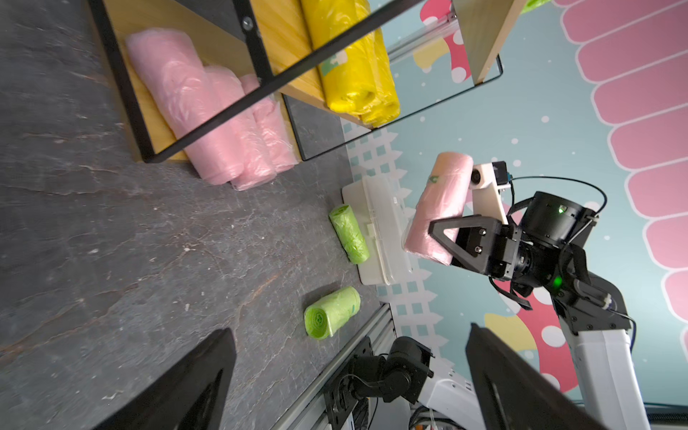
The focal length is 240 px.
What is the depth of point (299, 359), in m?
0.361
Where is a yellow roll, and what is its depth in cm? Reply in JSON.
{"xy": [330, 15], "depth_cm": 21.2}
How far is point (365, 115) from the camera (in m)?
0.326
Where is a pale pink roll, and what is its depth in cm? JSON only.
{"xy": [443, 199], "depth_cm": 30.7}
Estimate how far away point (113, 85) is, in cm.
22.9
